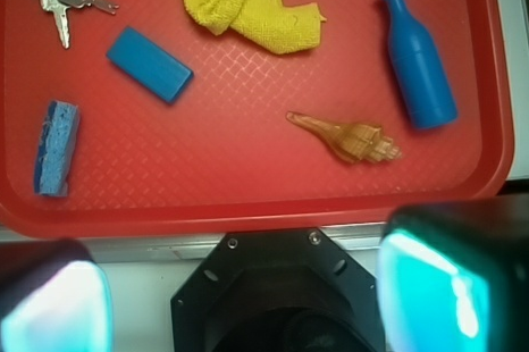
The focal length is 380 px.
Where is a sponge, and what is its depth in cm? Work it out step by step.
Location: (57, 141)
Edge pixels: (48, 196), (64, 103)
Span in pixels = √((64 - 48)² + (196 - 103)²) = 94 px
Actual span ≈ 6.7 cm
Distance = focal length · actual span / span in pixels = 380 · 6.7 / 94 = 27.1 cm
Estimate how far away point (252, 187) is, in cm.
29.0
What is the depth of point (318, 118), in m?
0.289
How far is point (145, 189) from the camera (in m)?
0.288
